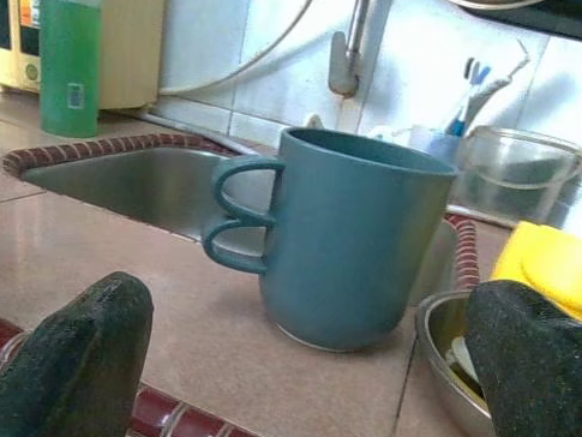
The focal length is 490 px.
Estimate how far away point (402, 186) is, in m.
0.194
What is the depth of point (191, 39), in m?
0.722
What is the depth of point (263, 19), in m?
0.677
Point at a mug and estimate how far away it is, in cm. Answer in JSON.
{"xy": [352, 219], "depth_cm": 20.3}
